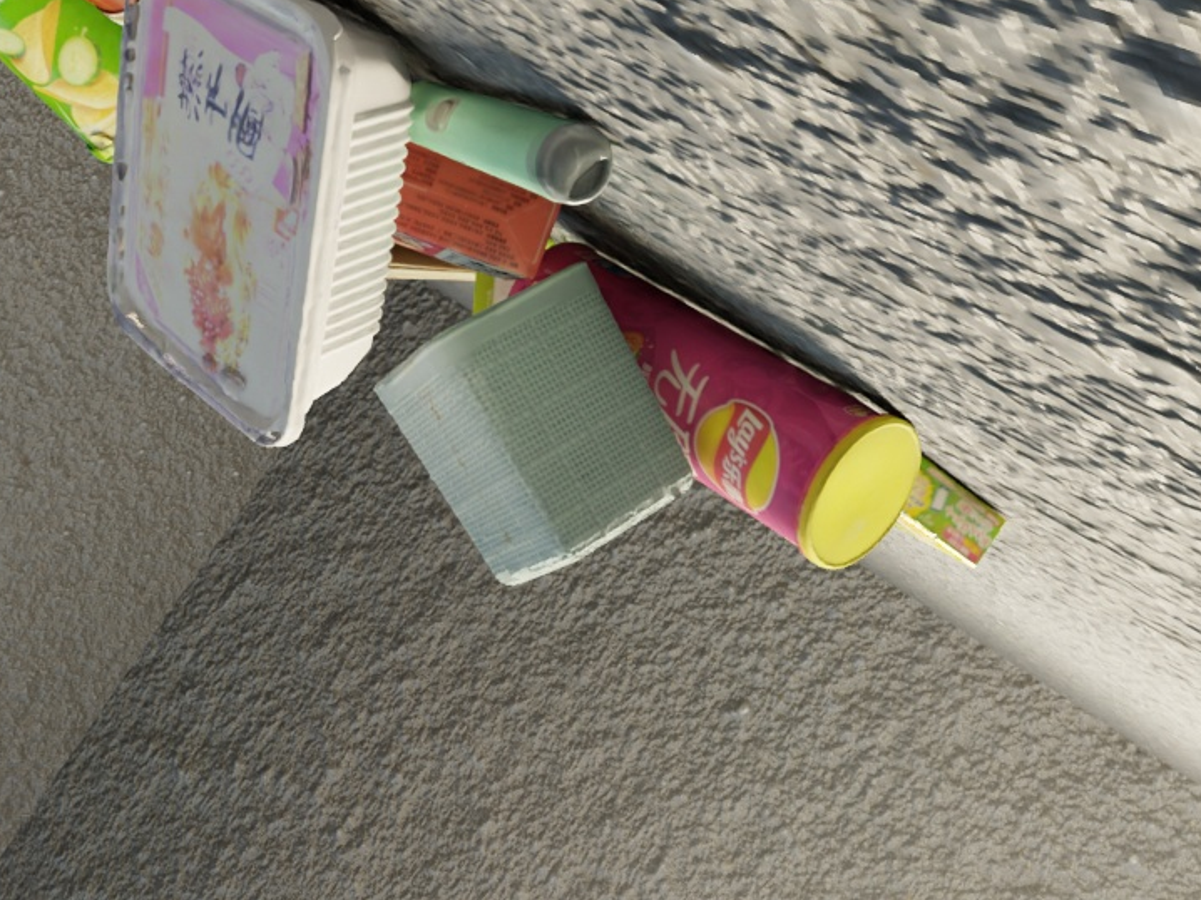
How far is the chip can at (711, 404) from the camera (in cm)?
71.5
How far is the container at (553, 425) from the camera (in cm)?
68.6
